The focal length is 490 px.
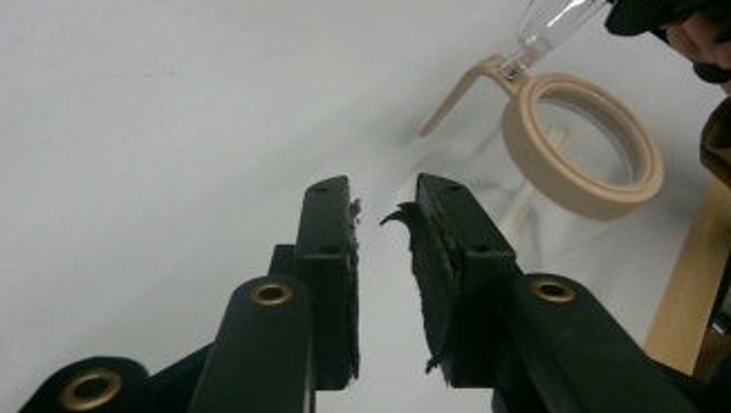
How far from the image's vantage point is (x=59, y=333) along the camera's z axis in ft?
0.63

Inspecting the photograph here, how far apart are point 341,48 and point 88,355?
0.26 meters

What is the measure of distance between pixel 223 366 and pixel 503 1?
19.32 inches

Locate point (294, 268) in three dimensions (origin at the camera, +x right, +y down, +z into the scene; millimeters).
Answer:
(-12, 10, 82)

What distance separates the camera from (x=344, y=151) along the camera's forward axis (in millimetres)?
304

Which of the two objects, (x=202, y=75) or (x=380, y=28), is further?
(x=380, y=28)

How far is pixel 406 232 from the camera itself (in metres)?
0.29

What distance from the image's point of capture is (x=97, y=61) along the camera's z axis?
0.28m

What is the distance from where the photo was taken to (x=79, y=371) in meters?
0.06

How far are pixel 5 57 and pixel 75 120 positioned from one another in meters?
0.06

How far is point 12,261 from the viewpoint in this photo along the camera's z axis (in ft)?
0.66

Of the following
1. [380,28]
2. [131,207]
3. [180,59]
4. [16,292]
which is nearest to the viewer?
[16,292]

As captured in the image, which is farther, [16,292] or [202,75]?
[202,75]

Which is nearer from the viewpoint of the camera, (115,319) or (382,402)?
(115,319)

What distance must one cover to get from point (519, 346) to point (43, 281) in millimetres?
207

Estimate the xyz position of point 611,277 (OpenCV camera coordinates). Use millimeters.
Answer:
(162, 47, 325)

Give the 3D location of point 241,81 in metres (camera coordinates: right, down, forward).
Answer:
(-0.078, -0.078, 0.305)

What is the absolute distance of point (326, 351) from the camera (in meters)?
0.08

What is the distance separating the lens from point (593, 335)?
0.07 meters

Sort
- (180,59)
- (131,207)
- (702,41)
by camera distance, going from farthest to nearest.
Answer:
1. (180,59)
2. (702,41)
3. (131,207)

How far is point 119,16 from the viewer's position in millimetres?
299

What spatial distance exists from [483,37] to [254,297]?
40.9cm

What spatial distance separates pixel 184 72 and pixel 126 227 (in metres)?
0.11
